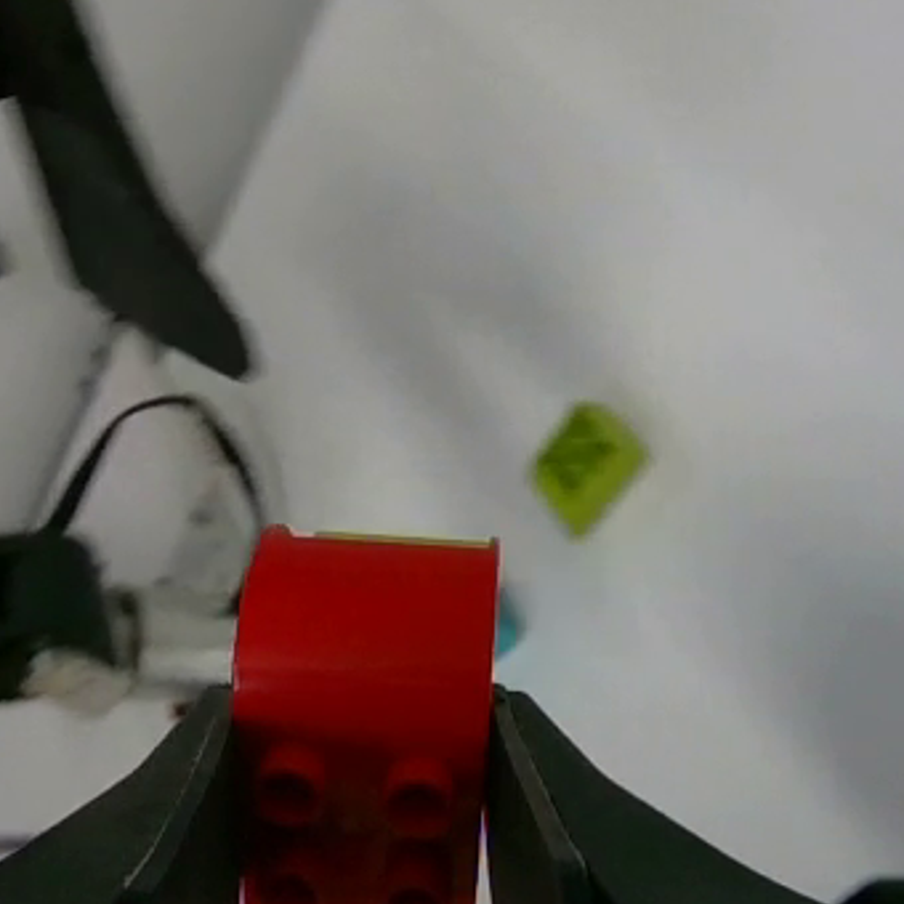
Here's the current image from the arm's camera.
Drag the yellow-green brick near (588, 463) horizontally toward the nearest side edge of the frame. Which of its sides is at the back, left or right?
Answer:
left
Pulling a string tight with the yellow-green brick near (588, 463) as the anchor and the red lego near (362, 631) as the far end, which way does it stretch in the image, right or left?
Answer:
left
